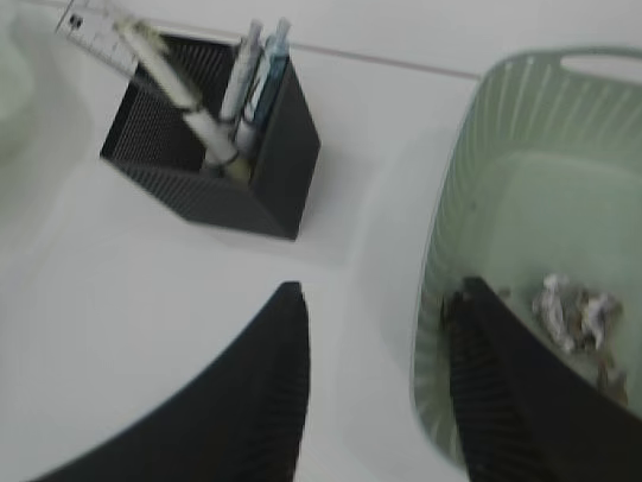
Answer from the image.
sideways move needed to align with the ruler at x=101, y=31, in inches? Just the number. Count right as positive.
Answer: -5
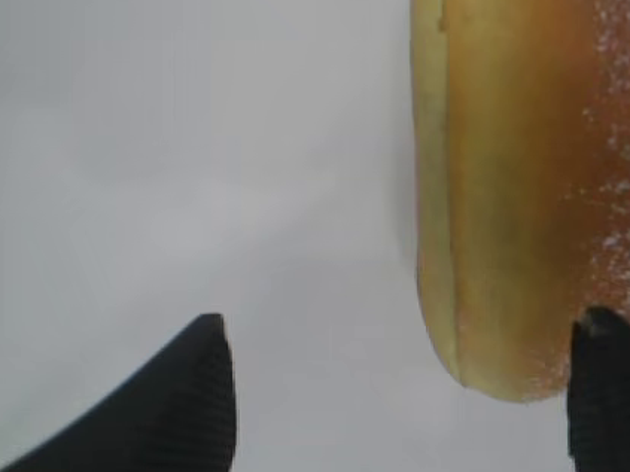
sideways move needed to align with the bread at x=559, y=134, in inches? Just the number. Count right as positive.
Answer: 1
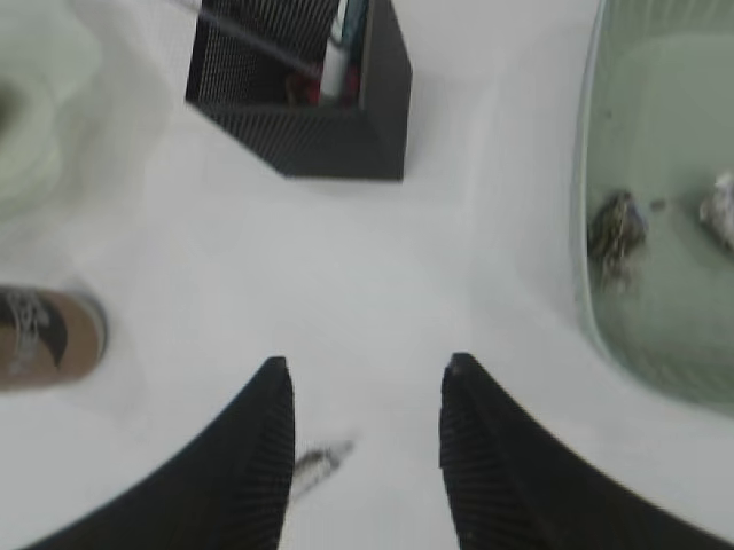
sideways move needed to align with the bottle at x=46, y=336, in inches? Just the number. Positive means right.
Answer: -6
